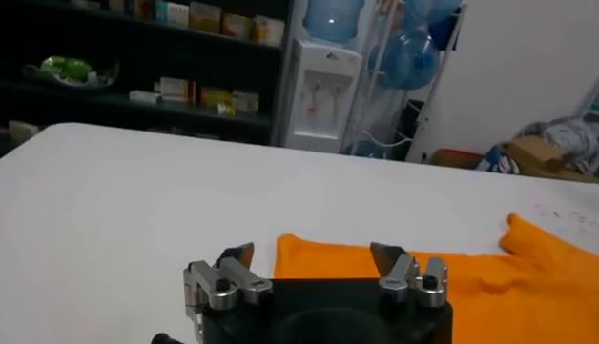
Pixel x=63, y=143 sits 0.45 m from the camera.
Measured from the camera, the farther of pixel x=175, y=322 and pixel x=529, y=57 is pixel x=529, y=57.
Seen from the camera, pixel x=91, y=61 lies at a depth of 1.60 m.
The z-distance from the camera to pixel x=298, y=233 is 0.37 m.
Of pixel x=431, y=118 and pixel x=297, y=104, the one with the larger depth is pixel x=431, y=118.
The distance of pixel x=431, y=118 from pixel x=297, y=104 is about 1.00 m.
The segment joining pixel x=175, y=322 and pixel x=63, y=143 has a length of 0.36 m.
